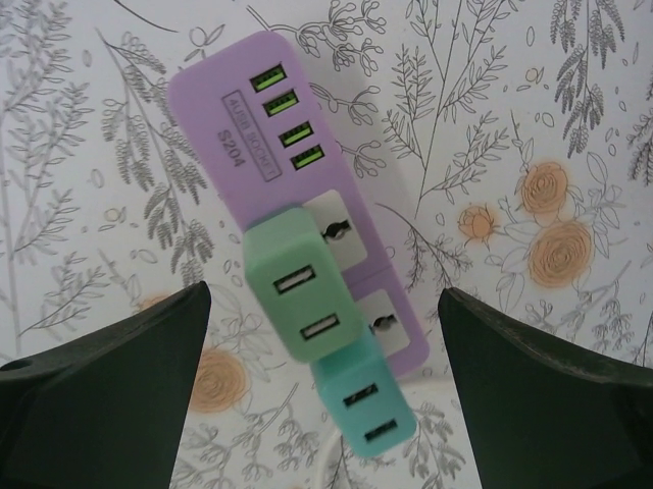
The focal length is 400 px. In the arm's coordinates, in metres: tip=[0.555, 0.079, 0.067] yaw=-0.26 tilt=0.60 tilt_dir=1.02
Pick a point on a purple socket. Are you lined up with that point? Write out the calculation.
Purple socket: pixel (216, 104)
Spot straight below the gripper: (323, 294)
Gap right in the picture ≈ -0.034 m
Gap up in the picture ≈ 0.067 m
Picture right, in the arm's axes = (cos(yaw), sin(yaw)) = (cos(-0.26), sin(-0.26)) = (0.966, -0.257)
Picture up, in the arm's axes = (-sin(yaw), cos(yaw)) = (0.257, 0.966)
Move = gap right · picture right + gap up · picture up = -0.034 · (0.966, -0.257) + 0.067 · (0.257, 0.966) = (-0.016, 0.073) m
New position = tip + move = (0.555, 0.079) + (-0.016, 0.073) = (0.539, 0.152) m
Length of the move = √((-0.016)² + 0.073²) = 0.075 m
Lined up (within 0.02 m)? 0.075 ≥ 0.02, so no
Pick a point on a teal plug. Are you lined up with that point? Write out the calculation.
Teal plug: pixel (359, 391)
Spot straight below the gripper: (323, 294)
Gap right in the picture ≈ 0.008 m
Gap up in the picture ≈ -0.027 m
Picture right, in the arm's axes = (cos(yaw), sin(yaw)) = (cos(-0.26), sin(-0.26)) = (0.966, -0.257)
Picture up, in the arm's axes = (-sin(yaw), cos(yaw)) = (0.257, 0.966)
Move = gap right · picture right + gap up · picture up = 0.008 · (0.966, -0.257) + (-0.027) · (0.257, 0.966) = (0.001, -0.028) m
New position = tip + move = (0.555, 0.079) + (0.001, -0.028) = (0.556, 0.051) m
Length of the move = √(0.001² + (-0.028)²) = 0.028 m
Lined up (within 0.02 m)? 0.028 ≥ 0.02, so no
